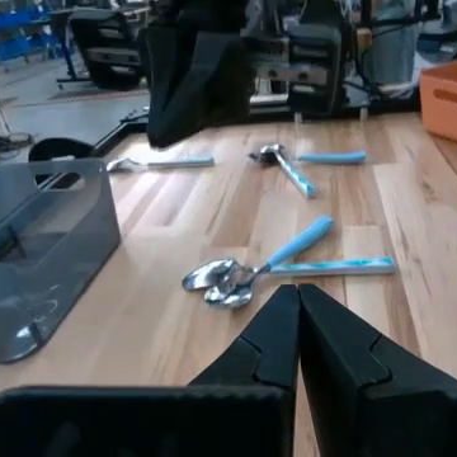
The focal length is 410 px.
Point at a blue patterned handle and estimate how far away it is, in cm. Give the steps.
Pixel: (377, 265)
Endpoints: (270, 269), (395, 265)
Size in pixels = √((395 − 270)² + (269 − 265)²) = 125 px
True size ≈ 10.1 cm
Depth = focal length × true size ÷ size in pixels = 410 × 10.1 ÷ 125 = 33.1 cm
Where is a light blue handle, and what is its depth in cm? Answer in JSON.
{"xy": [317, 230], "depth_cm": 38.3}
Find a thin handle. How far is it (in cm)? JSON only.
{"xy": [349, 158], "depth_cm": 52.2}
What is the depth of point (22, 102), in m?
4.838
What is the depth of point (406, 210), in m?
0.412
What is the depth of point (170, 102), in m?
0.236
